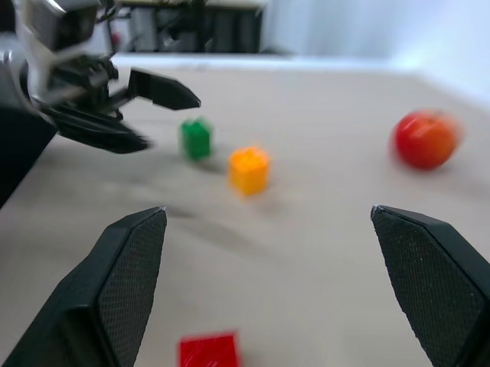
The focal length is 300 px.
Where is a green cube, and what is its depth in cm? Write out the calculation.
Pixel: (197, 138)
Endpoints: (196, 118), (196, 163)
Size in the image = 163 - 118 = 45 px
True size ~ 5.5 cm
Distance from the camera = focal length * true size / size in the image = 300 * 5.5 / 45 = 36.7 cm
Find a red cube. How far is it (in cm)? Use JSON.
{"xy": [209, 352], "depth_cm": 14.9}
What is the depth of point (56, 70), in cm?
23.9
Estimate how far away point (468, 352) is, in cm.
6.2
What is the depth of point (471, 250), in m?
0.068
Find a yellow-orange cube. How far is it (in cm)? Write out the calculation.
Pixel: (248, 169)
Endpoints: (249, 147), (249, 195)
Size in the image = 195 - 147 = 48 px
True size ~ 5.3 cm
Distance from the camera = focal length * true size / size in the image = 300 * 5.3 / 48 = 33.1 cm
